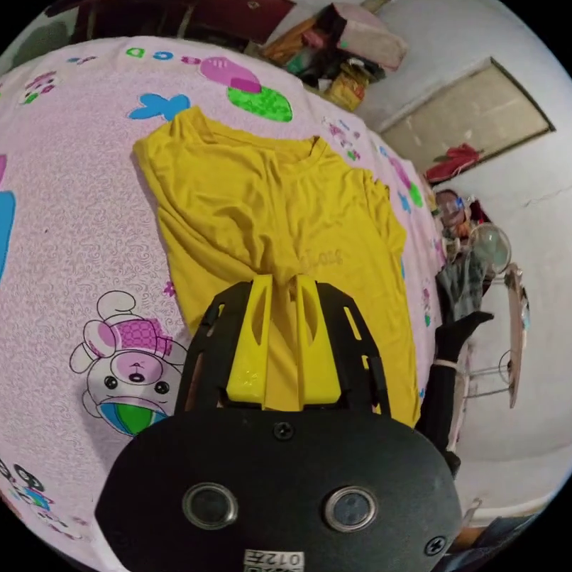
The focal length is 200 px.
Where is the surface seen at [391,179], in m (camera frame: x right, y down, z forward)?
(0.316, -0.310, 0.498)

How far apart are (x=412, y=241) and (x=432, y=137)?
1.516 metres

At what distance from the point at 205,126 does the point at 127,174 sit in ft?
0.369

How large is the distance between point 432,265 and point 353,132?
49.5 cm

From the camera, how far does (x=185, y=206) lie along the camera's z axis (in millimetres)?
166

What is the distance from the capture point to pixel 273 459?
0.041 meters

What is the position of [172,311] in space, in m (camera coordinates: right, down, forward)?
(-0.099, 0.022, 0.156)

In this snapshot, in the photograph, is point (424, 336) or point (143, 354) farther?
point (424, 336)

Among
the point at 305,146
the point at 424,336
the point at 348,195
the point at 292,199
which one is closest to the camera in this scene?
the point at 292,199

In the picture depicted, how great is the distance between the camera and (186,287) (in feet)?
0.537

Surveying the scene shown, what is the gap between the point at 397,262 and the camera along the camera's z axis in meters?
0.383

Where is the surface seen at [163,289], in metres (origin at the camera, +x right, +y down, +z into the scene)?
(-0.106, 0.004, 0.154)

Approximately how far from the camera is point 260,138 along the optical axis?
0.237 metres

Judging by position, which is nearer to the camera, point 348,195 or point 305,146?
point 305,146

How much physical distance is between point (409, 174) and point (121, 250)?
908 millimetres

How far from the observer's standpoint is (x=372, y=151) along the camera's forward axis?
1.517 ft

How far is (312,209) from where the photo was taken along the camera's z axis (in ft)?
0.866

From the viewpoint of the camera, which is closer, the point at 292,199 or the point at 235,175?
the point at 235,175

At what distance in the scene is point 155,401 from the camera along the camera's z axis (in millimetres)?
134

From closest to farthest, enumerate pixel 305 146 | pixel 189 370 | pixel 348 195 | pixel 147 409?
pixel 189 370 → pixel 147 409 → pixel 305 146 → pixel 348 195

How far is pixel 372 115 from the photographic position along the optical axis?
4.671ft

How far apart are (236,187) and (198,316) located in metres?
0.145

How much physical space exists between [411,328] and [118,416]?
51.7cm
